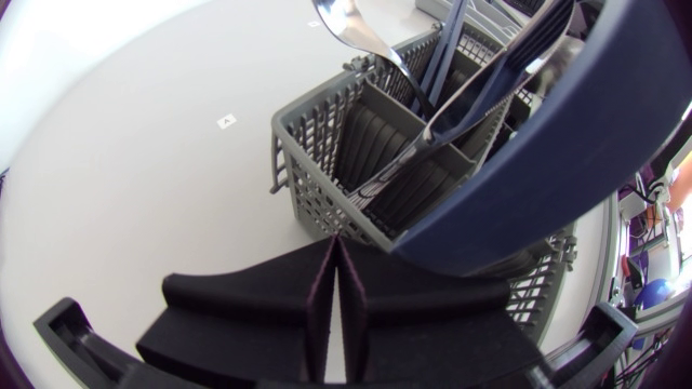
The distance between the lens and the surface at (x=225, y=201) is 19.5 centimetres.
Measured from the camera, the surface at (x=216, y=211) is 19.0 centimetres away.
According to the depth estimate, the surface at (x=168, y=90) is 25.1 centimetres from the camera.
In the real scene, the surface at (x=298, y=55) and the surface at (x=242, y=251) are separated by 25.2 centimetres, point to point.
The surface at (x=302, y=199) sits 14.5 centimetres from the camera.
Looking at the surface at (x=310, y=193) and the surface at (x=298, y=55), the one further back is the surface at (x=298, y=55).
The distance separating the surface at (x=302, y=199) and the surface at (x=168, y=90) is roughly 25.8 centimetres.
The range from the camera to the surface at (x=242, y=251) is 17.7 centimetres.
